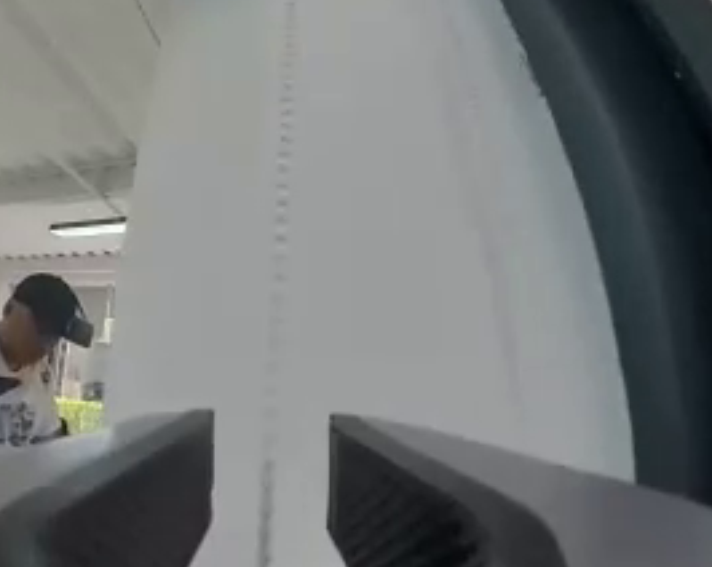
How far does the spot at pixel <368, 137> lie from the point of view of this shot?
About 8.0 inches
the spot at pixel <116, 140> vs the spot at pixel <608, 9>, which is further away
The spot at pixel <116, 140>
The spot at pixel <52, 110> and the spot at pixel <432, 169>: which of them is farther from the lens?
The spot at pixel <52, 110>
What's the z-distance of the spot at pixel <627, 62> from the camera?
About 6.6 inches
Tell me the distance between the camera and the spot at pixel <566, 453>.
About 6.6 inches
